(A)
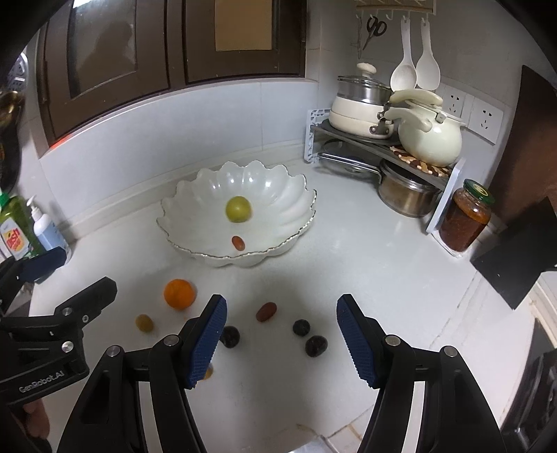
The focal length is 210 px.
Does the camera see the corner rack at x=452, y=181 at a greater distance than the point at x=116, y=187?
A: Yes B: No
B
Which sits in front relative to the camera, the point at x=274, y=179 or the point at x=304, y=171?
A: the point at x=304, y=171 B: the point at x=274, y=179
B
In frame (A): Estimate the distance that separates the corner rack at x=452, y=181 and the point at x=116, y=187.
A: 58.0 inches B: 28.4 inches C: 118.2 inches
B
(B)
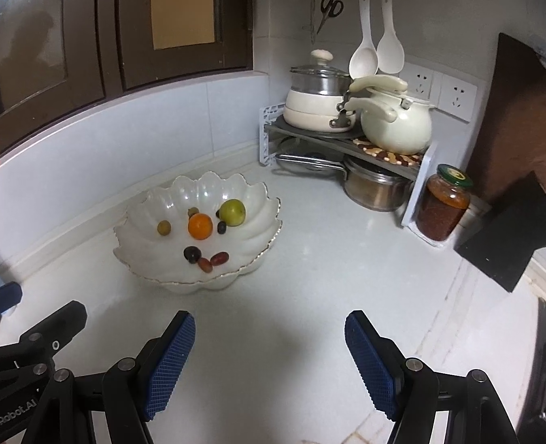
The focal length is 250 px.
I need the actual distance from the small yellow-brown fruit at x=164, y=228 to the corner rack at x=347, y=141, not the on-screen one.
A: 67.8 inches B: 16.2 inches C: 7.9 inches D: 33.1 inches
B
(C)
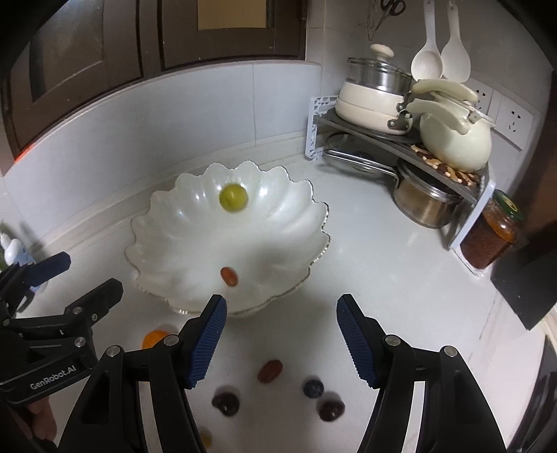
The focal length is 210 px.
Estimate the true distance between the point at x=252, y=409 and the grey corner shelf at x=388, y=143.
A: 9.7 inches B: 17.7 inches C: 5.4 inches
B
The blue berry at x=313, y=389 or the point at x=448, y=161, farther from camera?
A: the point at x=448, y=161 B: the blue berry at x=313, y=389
A
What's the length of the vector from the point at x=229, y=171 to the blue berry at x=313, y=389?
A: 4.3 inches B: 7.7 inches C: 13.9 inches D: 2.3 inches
C
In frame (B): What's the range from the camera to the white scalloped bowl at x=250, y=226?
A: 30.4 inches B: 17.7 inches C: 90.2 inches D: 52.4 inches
B
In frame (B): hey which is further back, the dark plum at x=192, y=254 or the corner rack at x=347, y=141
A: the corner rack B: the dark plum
A
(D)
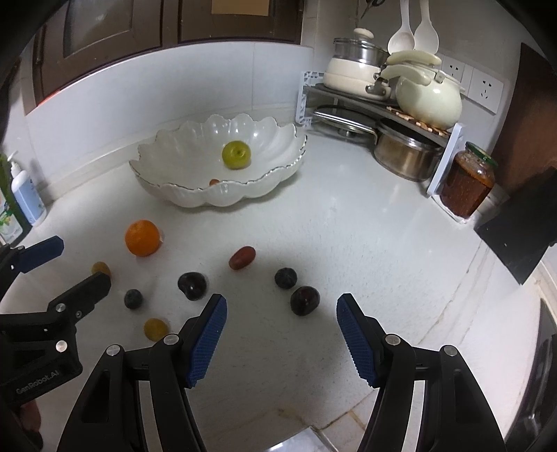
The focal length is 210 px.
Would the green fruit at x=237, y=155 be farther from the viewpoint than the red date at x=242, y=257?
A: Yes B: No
A
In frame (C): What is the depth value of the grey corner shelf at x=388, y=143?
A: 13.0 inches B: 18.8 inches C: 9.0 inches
A
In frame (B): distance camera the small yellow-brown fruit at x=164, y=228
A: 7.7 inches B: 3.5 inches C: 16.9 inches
C
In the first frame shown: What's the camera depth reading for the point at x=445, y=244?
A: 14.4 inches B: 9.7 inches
A
